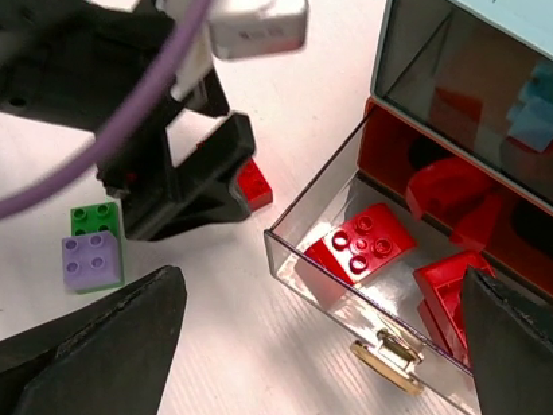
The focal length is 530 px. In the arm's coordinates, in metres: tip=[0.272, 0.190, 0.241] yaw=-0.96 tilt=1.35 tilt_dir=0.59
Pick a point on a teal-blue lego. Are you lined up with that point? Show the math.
Teal-blue lego: pixel (546, 104)
Where the gripper would land if it went straight down: (300, 398)
Gap right in the image ≈ 0.085 m
Gap up in the image ≈ 0.080 m
Image right, in the arm's axes = (cos(yaw), sin(yaw)) = (cos(-0.96), sin(-0.96)) = (0.574, -0.819)
Image up, in the arm's axes = (-sin(yaw), cos(yaw)) = (0.819, 0.574)
Move = gap right * image right + gap up * image up = 0.085 * (0.574, -0.819) + 0.080 * (0.819, 0.574) = (0.114, -0.024) m
Goal = tip + move = (0.272, 0.190) + (0.114, -0.024) = (0.386, 0.166) m
Distance to move = sqrt(0.114^2 + (-0.024)^2) = 0.116 m
Lined up (within 0.02 m)? 0.116 >= 0.02, so no
